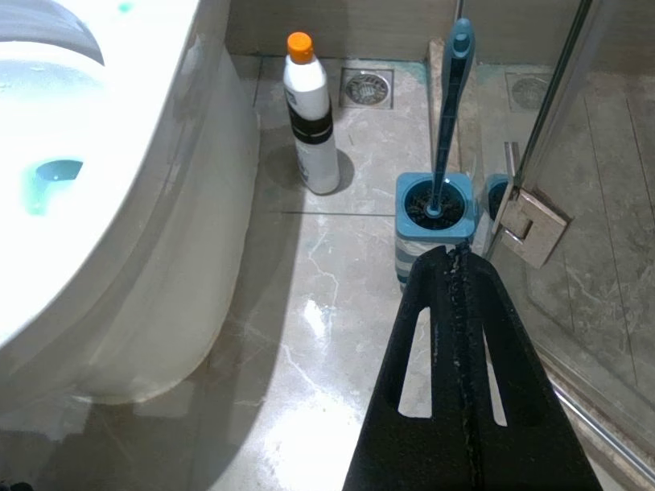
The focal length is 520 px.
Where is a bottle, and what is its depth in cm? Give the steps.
Pixel: (306, 95)
Edge pixels: (290, 116), (330, 109)
Apparent size = √((330 - 290)² + (116 - 109)²) = 41 px
Physical size ≈ 5.5 cm
Depth = focal length · physical size / apparent size = 520 · 5.5 / 41 = 69.8 cm
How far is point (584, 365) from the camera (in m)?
0.619
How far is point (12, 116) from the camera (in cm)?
55.2
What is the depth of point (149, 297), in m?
0.494
